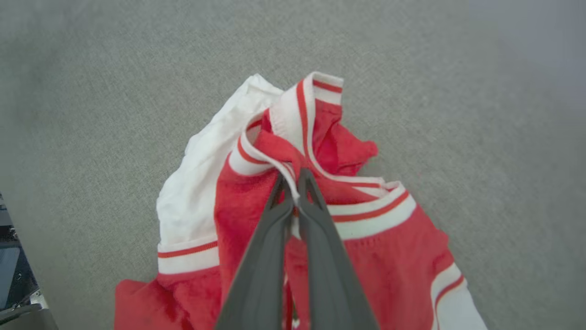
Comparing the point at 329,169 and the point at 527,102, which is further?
the point at 527,102

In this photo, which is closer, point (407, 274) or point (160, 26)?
point (407, 274)

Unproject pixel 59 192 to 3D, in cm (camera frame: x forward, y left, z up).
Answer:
(18.6, 20.3, -2.6)

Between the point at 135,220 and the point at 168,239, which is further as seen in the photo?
the point at 135,220

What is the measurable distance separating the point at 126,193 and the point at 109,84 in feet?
0.333

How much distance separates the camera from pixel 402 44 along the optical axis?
196 mm

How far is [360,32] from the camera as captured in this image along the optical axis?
0.197 m

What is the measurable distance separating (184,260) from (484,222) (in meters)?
0.213

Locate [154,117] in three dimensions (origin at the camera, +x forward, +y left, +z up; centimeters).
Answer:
(18.4, 11.5, 3.8)

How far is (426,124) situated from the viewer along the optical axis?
0.579ft

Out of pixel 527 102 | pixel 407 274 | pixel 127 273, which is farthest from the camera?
pixel 527 102

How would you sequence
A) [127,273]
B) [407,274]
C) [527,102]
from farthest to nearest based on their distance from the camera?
[527,102] → [127,273] → [407,274]

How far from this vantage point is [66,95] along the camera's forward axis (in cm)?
19.8

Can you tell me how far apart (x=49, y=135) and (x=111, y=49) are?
0.099m

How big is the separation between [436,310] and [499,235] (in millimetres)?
77

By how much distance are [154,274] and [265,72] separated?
0.599 feet

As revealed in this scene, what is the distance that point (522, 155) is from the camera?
6.84 inches

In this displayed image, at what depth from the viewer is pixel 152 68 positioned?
0.634ft

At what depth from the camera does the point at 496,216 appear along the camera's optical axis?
161 mm

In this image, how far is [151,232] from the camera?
0.554 ft

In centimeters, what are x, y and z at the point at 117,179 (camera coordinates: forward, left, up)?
(17.9, 14.2, -1.4)

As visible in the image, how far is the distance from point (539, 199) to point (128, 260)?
326 mm

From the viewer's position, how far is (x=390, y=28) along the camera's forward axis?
0.200 metres
